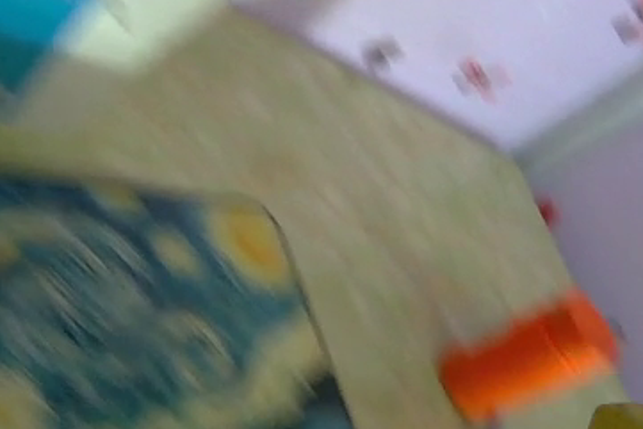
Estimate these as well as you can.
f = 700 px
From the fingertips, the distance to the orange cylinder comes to 423 millimetres.
